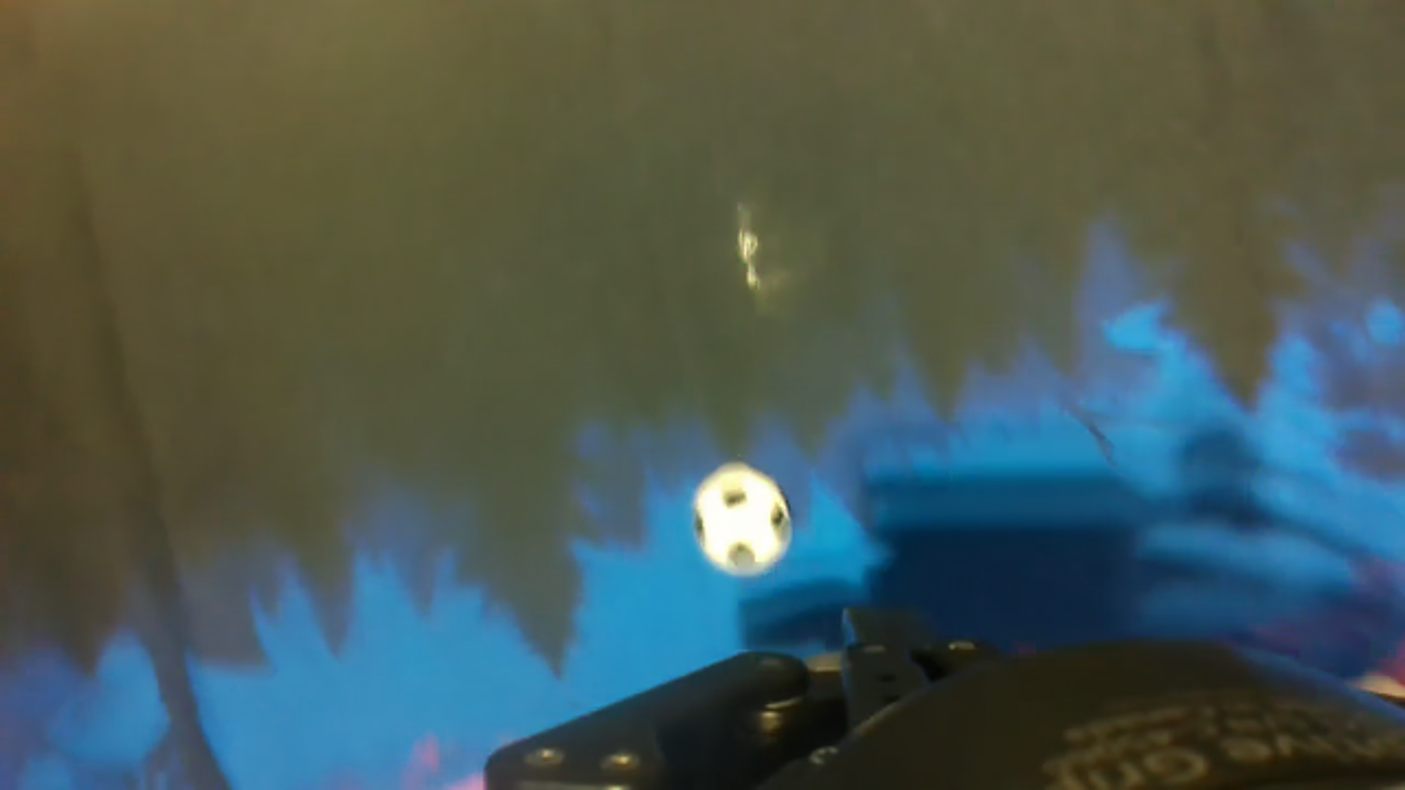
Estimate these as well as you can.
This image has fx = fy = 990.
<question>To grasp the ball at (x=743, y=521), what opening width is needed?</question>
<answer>The real-world width of the ball at (x=743, y=521) is close to 3.5 cm.</answer>
